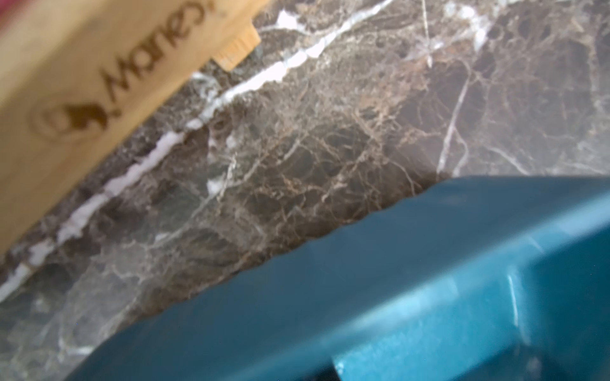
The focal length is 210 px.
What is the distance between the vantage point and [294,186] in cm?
9.9

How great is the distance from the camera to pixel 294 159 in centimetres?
9.7

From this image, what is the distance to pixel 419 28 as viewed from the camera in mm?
96

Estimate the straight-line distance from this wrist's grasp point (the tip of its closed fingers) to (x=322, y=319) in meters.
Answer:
0.042

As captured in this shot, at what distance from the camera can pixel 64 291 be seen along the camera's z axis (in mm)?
93

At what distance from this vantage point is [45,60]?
0.101 ft

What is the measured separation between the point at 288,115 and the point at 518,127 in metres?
0.118

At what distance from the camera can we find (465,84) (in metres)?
0.102

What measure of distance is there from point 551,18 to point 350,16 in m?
0.101

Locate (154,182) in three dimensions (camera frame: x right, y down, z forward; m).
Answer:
(-0.061, -0.003, 0.091)

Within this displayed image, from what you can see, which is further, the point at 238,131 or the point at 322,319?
the point at 238,131

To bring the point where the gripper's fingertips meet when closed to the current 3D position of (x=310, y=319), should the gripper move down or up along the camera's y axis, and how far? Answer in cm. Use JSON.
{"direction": "up", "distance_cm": 1.7}

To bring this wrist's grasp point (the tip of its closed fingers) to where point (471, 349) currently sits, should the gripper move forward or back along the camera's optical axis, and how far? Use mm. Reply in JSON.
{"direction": "forward", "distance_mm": 27}

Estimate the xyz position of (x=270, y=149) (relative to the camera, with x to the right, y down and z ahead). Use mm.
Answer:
(-12, -17, 95)

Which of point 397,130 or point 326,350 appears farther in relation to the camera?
point 397,130

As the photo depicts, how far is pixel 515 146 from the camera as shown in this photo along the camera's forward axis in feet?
0.362

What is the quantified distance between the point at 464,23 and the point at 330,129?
0.077 metres

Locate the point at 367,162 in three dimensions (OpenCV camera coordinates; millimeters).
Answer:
(33, -12, 101)

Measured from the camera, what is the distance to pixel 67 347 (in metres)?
0.096

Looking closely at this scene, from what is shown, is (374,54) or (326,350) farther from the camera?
(374,54)

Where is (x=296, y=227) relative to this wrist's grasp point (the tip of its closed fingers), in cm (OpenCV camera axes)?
(-0.1, -3.4, 0.6)

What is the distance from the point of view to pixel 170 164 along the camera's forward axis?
0.297ft

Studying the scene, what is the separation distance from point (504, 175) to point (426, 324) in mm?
85

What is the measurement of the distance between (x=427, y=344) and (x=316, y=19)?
0.532 feet

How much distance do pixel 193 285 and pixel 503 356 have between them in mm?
178
